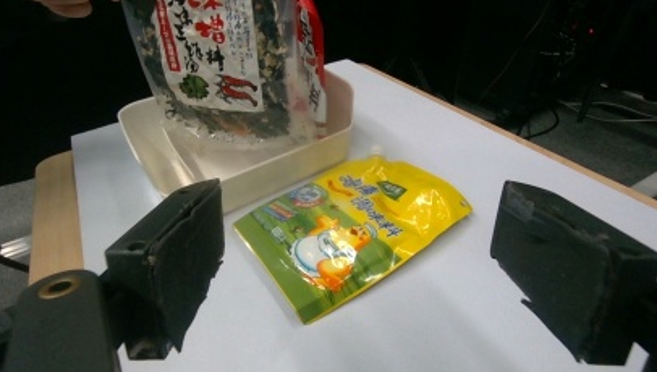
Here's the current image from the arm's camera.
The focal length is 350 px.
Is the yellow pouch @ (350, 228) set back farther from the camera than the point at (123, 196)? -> no
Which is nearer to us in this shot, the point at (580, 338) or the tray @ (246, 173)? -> The point at (580, 338).
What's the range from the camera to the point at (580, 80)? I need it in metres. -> 1.728 metres from the camera.
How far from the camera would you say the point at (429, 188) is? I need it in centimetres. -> Maybe 36.2 centimetres.
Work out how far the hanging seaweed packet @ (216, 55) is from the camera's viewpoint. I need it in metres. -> I'd estimate 0.308 metres.
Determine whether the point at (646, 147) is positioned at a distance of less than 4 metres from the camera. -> yes
